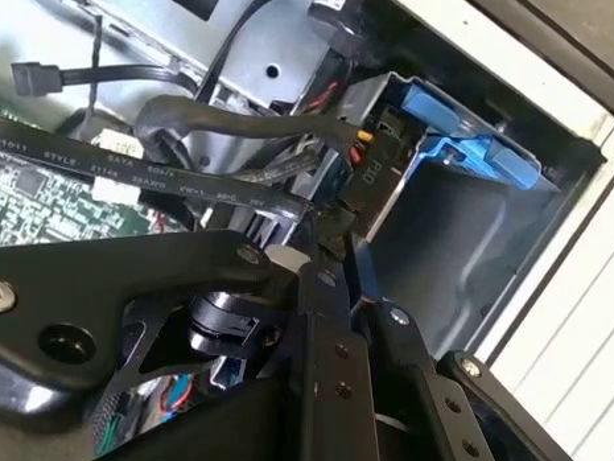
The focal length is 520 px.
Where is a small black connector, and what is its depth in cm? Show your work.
Pixel: (37, 79)
Edge pixels: (37, 62), (37, 95)
Apparent span = 95 - 62 = 33 px
True span: about 1.4 cm
Depth = focal length * true span / apparent span = 520 * 1.4 / 33 = 22.1 cm
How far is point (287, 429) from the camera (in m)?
0.078
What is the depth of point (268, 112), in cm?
20.6
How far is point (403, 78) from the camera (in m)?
0.151
